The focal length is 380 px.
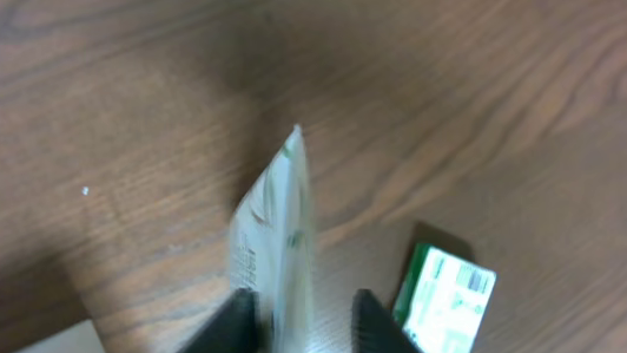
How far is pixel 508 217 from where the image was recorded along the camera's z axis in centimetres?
30.3

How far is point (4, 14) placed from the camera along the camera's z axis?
0.264m

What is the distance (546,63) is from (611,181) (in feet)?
0.359

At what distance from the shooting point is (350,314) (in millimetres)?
283

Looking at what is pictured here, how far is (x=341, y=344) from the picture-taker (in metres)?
0.281

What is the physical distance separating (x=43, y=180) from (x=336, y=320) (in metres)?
0.233

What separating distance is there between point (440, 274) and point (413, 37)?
0.592ft

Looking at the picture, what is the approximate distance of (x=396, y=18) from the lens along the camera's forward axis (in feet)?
0.989

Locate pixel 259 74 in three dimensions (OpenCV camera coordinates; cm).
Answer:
(-4.0, -7.6, 28.5)

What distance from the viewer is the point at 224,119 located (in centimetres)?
28.0

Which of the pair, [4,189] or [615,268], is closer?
[4,189]

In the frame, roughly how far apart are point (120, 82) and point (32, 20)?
7.6 centimetres

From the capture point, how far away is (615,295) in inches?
12.23

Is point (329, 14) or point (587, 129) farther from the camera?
point (587, 129)

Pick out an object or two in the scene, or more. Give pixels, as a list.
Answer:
- tube (278,229)

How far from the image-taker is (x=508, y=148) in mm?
307

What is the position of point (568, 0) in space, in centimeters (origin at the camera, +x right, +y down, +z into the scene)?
(21.1, -14.5, 32.1)
